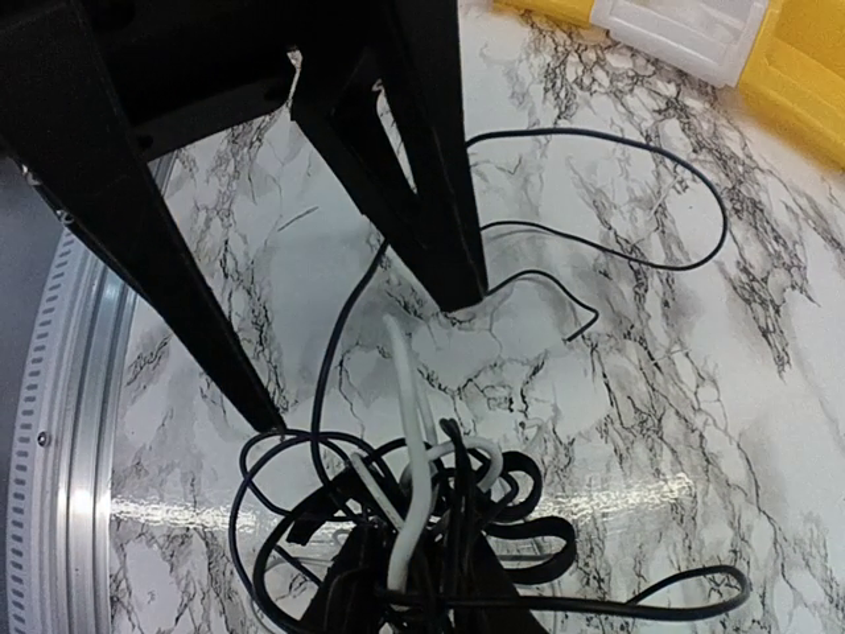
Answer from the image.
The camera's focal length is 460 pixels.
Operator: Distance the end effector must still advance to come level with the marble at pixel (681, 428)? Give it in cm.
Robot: 7.9
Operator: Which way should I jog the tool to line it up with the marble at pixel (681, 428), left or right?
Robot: right
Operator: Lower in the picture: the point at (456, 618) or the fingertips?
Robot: the point at (456, 618)
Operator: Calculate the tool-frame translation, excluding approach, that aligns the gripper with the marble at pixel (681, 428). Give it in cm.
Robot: right: 12.6, down: 4.1
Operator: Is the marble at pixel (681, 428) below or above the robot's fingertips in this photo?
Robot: above
